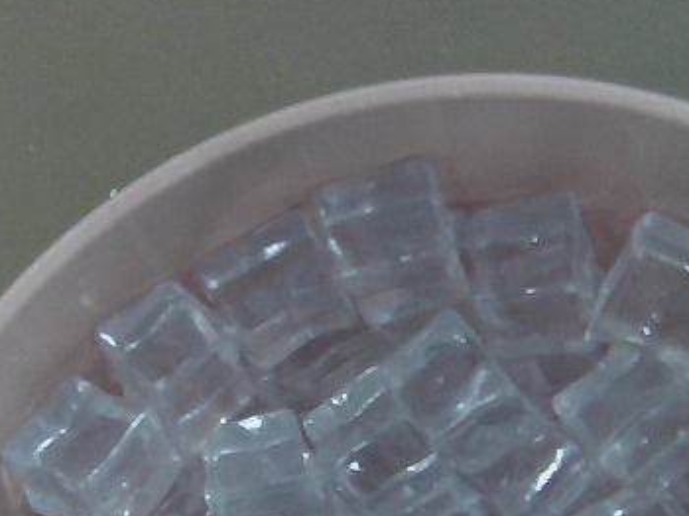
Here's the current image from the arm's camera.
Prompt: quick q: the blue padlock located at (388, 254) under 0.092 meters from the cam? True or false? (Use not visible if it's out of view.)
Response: not visible

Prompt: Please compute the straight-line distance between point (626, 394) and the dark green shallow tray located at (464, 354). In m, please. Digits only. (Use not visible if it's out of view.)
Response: not visible

Prompt: Looking at this photo, what's the depth of the ice located at (394, 513)? In m, please. Digits only. (Use not visible if it's out of view.)
Response: 0.181

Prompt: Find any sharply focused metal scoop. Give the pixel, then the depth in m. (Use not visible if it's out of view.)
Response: not visible

Prompt: Between point (615, 471) and point (621, 24), which is at greater depth?
Response: point (621, 24)

Prompt: Distance, point (197, 46) to point (36, 424)? In m, please. Digits only.
Response: 0.120

